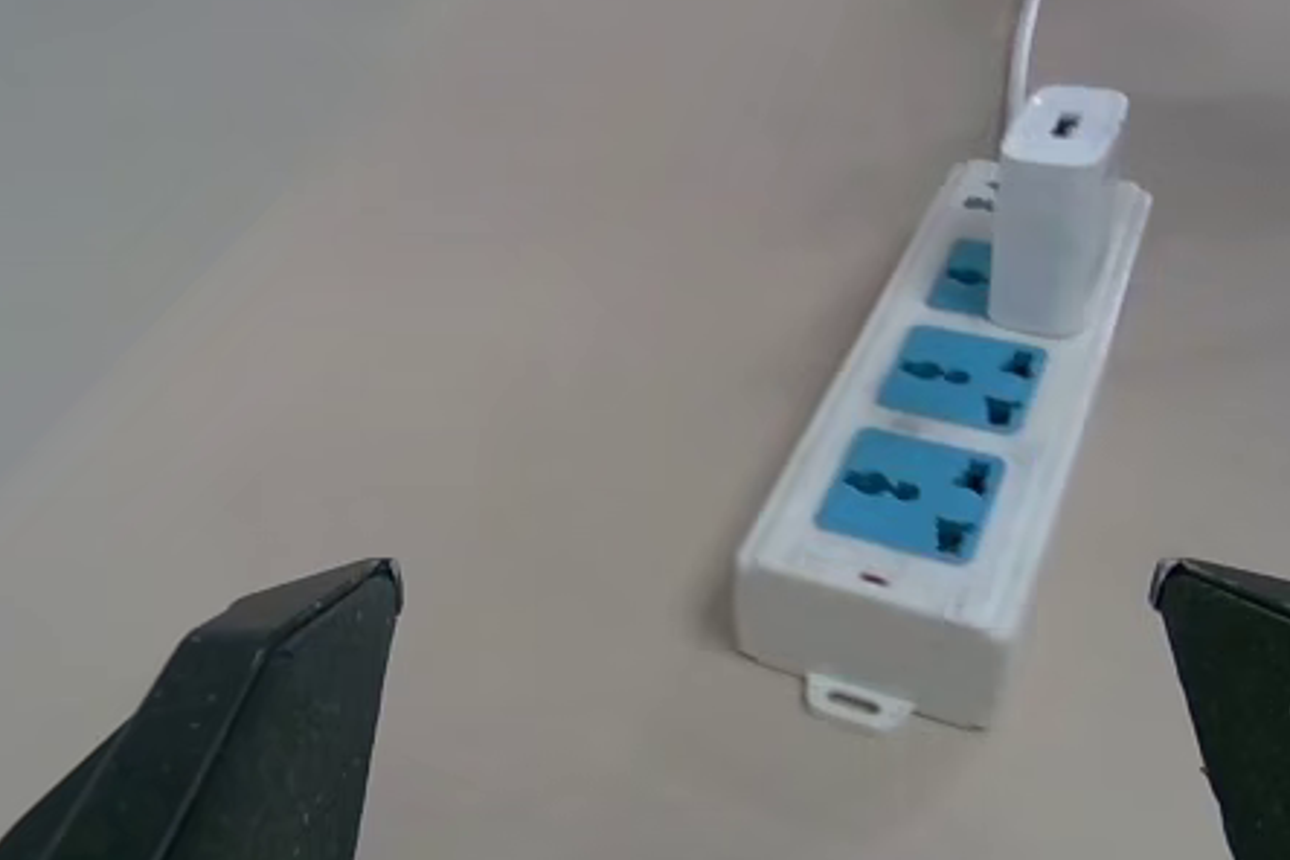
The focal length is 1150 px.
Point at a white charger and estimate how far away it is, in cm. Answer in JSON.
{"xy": [1061, 140], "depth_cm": 25.9}
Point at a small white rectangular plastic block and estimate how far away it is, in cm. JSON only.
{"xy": [893, 629], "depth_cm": 22.5}
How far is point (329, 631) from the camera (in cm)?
8.5
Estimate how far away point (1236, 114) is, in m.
0.391
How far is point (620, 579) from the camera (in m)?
0.269
